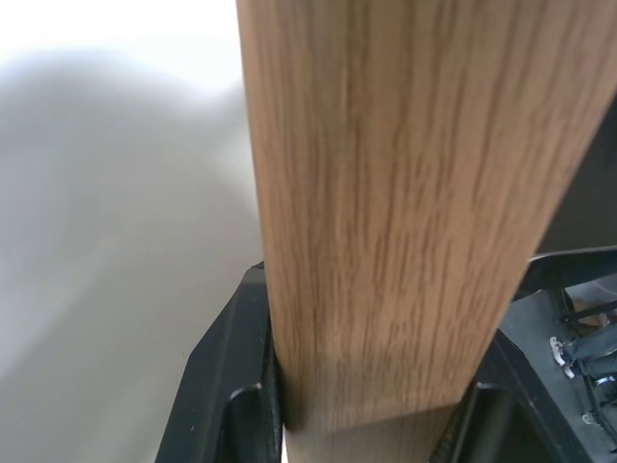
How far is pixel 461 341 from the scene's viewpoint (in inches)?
2.22

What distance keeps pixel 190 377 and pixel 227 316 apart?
1.3 centimetres

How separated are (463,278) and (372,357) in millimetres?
17

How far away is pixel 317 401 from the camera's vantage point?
0.063 metres

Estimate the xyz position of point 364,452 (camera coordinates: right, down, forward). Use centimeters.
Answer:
(1.0, 3.9, 6.9)

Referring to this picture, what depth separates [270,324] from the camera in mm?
63

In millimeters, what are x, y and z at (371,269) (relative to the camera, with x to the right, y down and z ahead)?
(8, 5, 52)

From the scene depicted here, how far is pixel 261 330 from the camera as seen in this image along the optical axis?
0.066 m

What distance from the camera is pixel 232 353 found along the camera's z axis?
6.3 centimetres

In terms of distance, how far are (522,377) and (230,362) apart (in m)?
0.046

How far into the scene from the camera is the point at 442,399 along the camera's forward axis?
62 millimetres

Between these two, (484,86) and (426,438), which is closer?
(484,86)

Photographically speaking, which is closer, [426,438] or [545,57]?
[545,57]

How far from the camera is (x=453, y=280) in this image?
5.3 centimetres

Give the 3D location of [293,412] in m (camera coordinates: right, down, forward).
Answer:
(-0.002, 0.031, 0.067)

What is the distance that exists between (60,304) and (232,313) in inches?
4.06

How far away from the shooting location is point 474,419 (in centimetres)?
6.2

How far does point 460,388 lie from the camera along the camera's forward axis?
61 millimetres
